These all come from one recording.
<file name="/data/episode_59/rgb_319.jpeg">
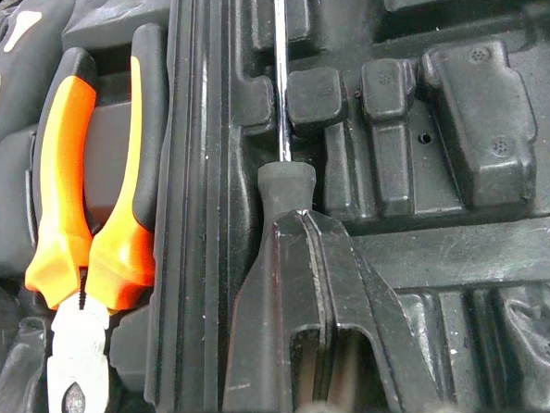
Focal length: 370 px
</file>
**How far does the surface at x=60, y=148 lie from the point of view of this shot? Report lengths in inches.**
5.2

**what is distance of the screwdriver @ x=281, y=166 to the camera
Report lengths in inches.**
4.3

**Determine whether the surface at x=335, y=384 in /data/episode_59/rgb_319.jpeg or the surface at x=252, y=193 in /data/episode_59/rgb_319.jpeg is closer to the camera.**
surface at x=335, y=384 in /data/episode_59/rgb_319.jpeg

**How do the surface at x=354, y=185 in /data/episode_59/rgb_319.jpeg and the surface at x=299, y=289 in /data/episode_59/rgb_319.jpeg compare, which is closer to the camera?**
surface at x=299, y=289 in /data/episode_59/rgb_319.jpeg

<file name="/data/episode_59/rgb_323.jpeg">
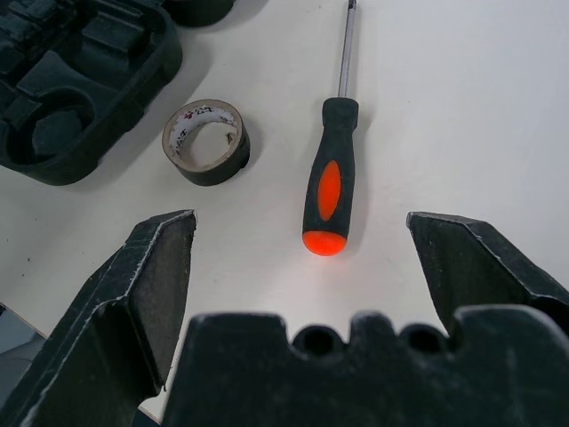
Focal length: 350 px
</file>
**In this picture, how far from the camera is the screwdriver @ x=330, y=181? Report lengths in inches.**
7.7

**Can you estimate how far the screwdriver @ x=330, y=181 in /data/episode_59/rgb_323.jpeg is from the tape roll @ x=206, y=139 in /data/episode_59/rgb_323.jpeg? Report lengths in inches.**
3.6

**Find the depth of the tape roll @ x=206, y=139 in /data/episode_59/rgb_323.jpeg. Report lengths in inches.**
9.2

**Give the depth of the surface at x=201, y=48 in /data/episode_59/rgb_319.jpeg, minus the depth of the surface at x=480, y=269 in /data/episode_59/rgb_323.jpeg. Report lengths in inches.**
2.2

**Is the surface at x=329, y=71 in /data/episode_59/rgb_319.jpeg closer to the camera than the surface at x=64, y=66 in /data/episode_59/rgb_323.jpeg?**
yes

